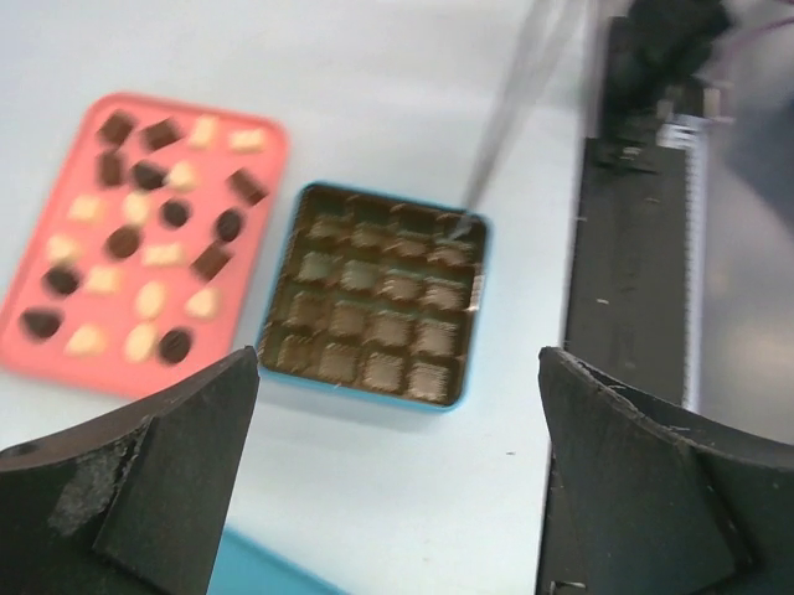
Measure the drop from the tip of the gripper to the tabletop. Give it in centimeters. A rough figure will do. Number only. 31
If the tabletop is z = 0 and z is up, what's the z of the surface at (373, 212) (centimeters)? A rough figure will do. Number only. 3
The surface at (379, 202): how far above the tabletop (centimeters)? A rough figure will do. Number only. 5
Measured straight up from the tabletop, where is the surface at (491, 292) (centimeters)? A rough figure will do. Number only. 0
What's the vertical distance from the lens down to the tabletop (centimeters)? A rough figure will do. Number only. 46
